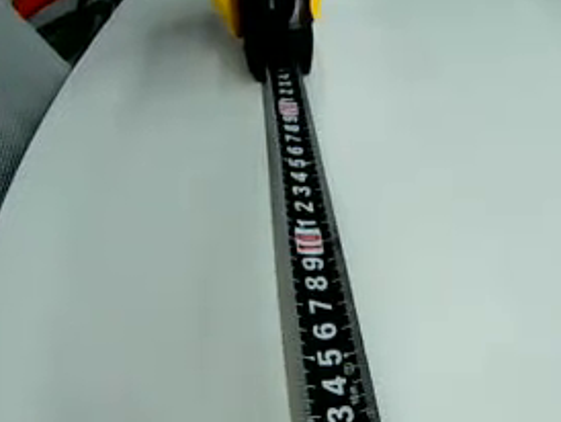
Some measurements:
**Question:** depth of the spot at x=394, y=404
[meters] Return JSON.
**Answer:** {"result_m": 0.132}

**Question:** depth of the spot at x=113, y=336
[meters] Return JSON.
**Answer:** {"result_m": 0.168}

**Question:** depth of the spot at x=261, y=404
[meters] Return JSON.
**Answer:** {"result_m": 0.140}

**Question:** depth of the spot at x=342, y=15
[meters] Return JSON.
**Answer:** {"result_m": 0.349}

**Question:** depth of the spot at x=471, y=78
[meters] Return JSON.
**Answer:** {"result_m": 0.261}

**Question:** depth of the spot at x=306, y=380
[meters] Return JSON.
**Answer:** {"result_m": 0.131}

